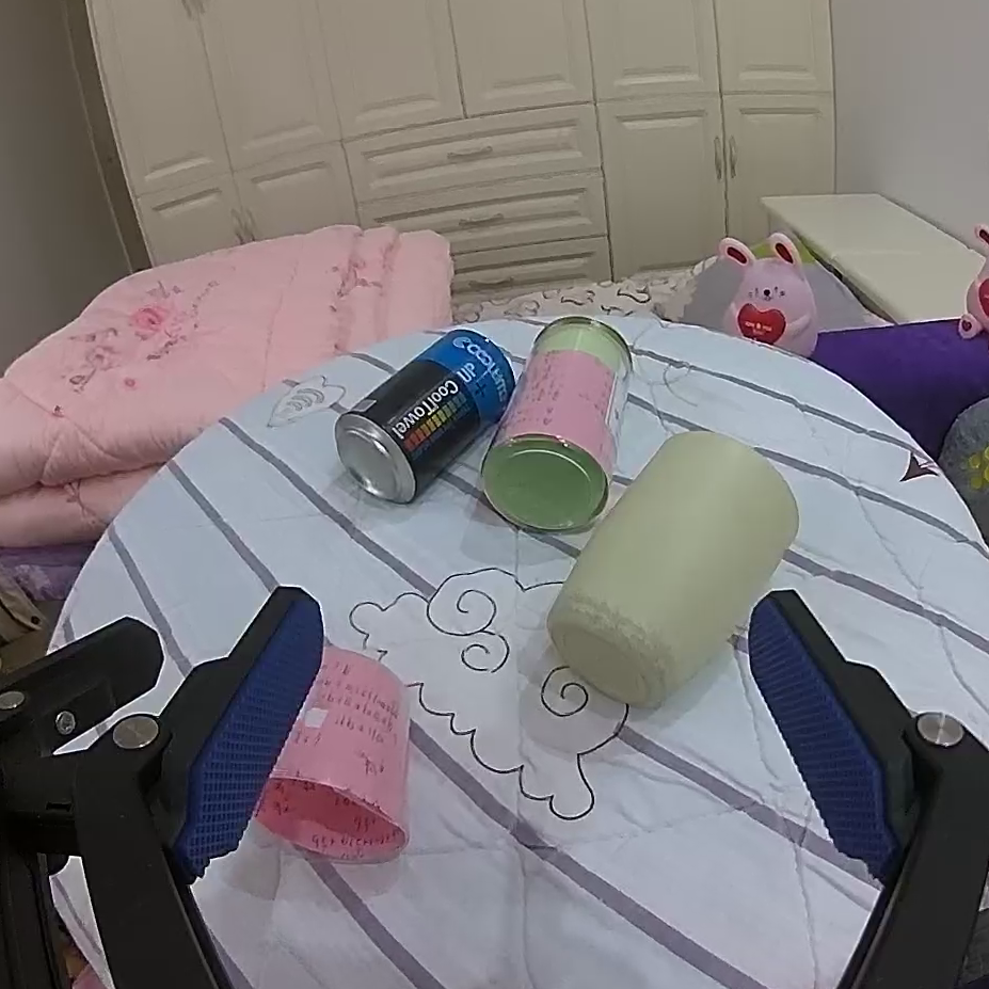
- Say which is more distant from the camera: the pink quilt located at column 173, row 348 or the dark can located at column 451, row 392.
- the pink quilt
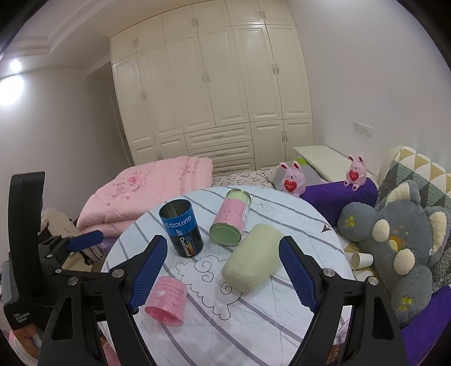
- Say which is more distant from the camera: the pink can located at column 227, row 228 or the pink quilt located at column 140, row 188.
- the pink quilt
